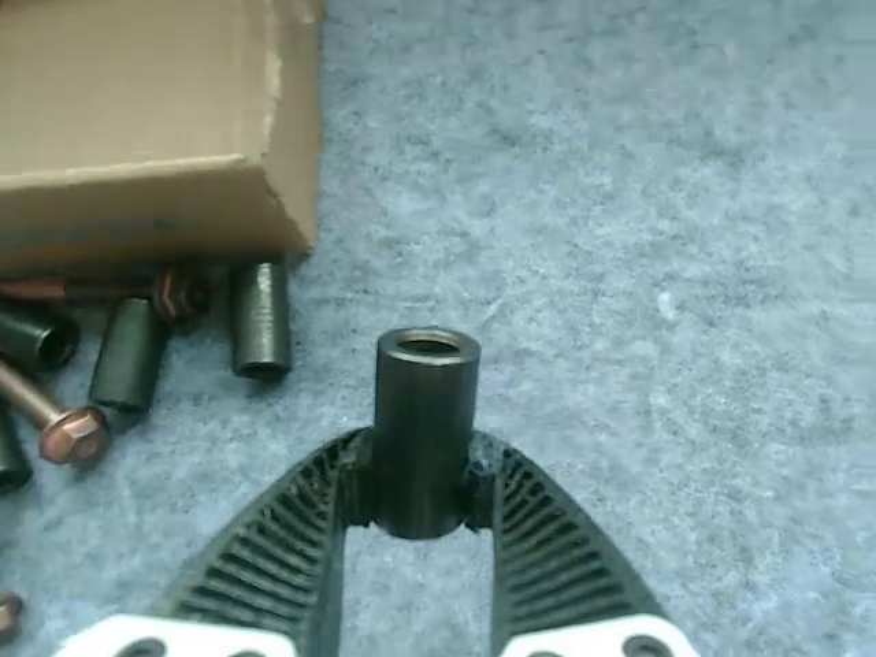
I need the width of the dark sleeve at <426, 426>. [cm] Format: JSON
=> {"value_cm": 1.7}
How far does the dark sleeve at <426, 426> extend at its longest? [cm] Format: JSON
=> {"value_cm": 3.7}
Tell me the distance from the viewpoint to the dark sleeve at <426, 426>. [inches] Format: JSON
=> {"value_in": 4.1}
